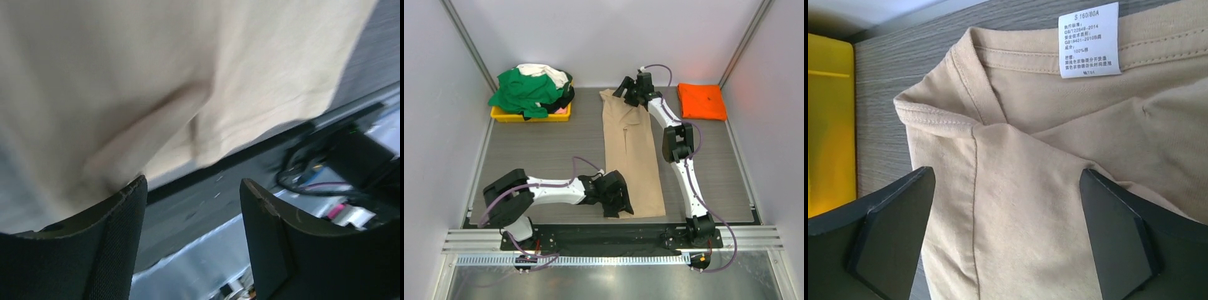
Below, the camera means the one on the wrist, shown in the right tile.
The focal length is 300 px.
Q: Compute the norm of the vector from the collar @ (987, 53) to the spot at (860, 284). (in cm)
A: about 14.3 cm
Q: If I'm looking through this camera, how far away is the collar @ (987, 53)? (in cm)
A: about 18.4 cm
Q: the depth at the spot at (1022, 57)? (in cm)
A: about 16.6 cm
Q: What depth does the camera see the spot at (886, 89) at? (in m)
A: about 0.279 m
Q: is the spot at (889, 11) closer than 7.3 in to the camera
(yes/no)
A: no
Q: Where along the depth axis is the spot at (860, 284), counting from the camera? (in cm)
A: about 7.9 cm
